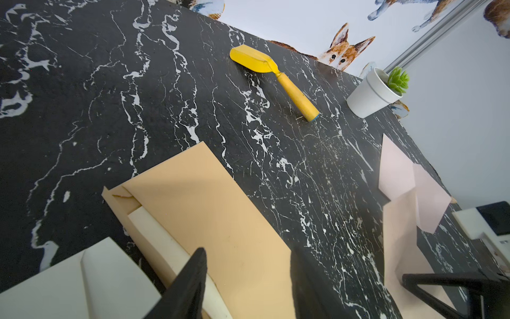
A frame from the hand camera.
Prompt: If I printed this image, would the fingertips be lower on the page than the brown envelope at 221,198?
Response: yes

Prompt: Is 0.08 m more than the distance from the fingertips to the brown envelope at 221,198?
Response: no

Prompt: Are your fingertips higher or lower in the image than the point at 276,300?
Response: higher

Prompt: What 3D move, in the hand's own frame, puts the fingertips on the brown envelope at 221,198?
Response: left: 0.031 m, then down: 0.040 m, then forward: 0.092 m

